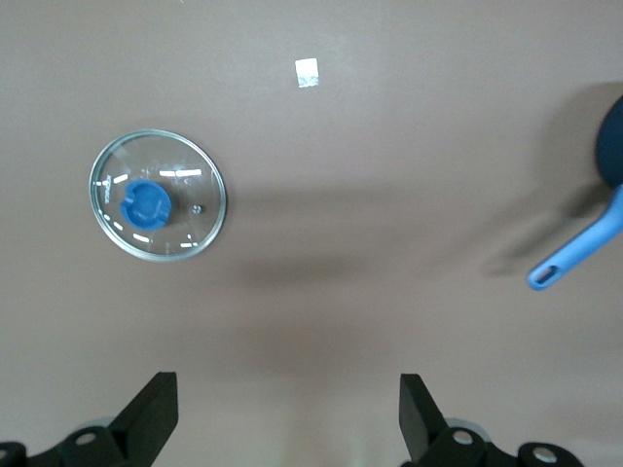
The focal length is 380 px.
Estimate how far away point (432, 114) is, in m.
0.47
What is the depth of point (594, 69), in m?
0.46
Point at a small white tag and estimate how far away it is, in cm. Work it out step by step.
Location: (308, 71)
Opposite edges: (305, 59), (309, 86)
Apparent size = sqrt((309 - 305)^2 + (86 - 59)^2) = 27 px
Actual size: about 3.1 cm
Distance from the camera = focal length * actual size / apparent size = 380 * 3.1 / 27 = 43.6 cm
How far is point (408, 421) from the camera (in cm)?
13.6
